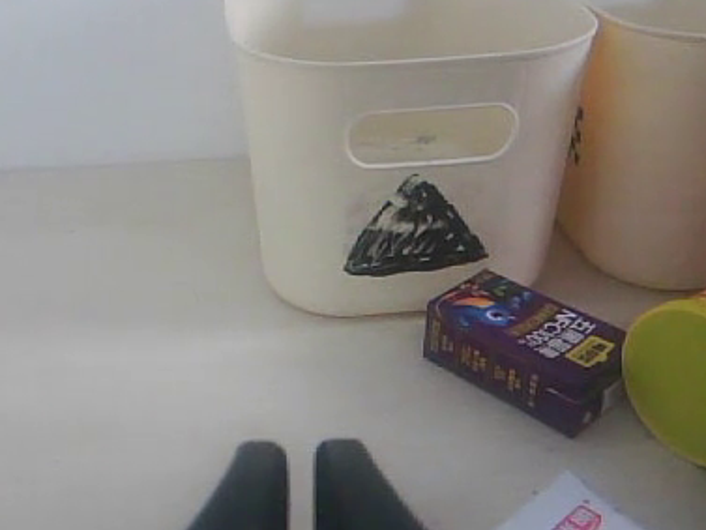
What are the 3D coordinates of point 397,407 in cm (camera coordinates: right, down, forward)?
(2.0, 6.5, 42.1)

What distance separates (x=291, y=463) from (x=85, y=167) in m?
0.59

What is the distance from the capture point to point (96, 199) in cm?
61.6

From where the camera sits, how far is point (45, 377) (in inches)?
17.30

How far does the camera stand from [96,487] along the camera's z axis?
0.37 meters

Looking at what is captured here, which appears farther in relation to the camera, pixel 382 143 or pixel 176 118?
pixel 176 118

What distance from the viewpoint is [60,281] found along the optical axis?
520mm

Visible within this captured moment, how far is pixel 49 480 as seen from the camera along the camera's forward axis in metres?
0.38

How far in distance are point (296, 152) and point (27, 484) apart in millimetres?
188

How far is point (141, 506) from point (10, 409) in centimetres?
9.6

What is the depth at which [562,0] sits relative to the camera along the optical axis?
0.49 m

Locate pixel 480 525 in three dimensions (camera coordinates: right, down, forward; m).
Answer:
(0.049, 0.101, 0.358)

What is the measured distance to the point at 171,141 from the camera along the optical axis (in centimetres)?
66.5

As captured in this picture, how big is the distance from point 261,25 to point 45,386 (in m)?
0.29

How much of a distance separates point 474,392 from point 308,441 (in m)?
0.08

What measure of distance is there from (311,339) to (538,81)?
166 millimetres

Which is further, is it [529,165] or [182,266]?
[182,266]

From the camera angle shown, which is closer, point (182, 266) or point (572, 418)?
point (572, 418)

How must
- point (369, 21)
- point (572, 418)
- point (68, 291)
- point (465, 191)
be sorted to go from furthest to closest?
point (369, 21), point (68, 291), point (465, 191), point (572, 418)

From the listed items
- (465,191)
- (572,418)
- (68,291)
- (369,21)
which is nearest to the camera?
(572,418)

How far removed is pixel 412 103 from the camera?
1.356 feet

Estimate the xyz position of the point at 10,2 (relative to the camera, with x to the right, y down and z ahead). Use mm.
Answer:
(-224, -171, 602)

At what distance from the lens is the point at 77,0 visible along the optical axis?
0.61 meters
